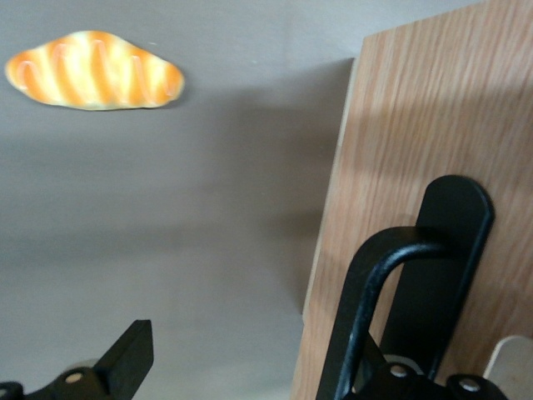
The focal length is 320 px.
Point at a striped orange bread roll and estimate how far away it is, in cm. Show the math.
Pixel: (94, 70)
Edge pixels: (94, 31), (94, 110)
Size in pixels = 110 - 31 = 79 px
Real size ≈ 6.3 cm
Distance from the camera = focal length * real size / size in pixels = 320 * 6.3 / 79 = 25.5 cm
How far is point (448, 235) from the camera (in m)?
0.140
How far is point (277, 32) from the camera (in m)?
0.317
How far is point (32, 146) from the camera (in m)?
0.297
